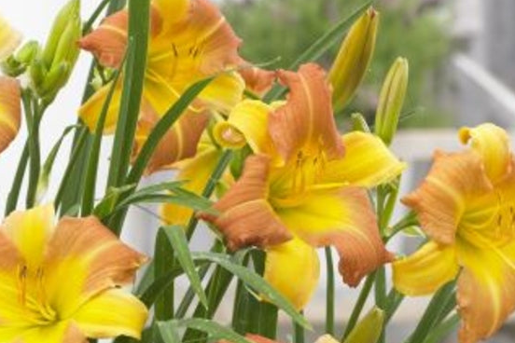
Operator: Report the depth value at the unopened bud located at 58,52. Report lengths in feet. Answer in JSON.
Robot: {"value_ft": 5.5}
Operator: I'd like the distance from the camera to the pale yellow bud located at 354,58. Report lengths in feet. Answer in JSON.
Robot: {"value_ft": 5.6}
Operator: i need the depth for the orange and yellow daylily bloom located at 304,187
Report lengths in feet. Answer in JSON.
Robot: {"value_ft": 5.4}
